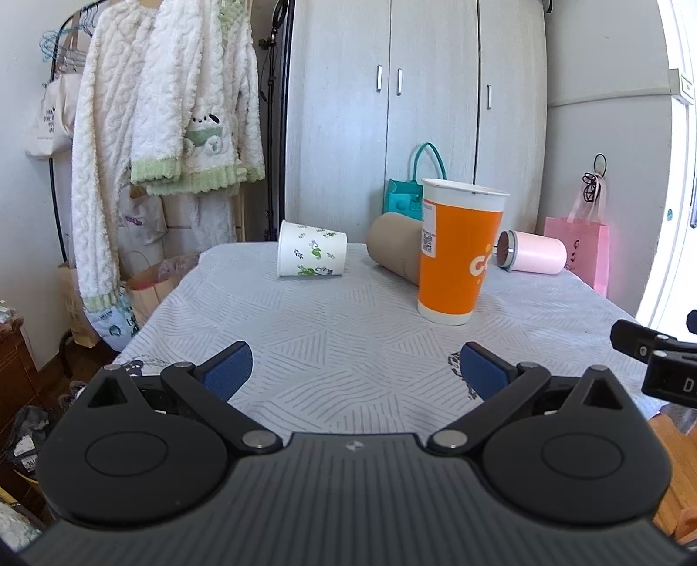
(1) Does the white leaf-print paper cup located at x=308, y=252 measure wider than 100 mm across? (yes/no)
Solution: No.
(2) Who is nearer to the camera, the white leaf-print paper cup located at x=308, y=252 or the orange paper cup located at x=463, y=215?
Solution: The orange paper cup.
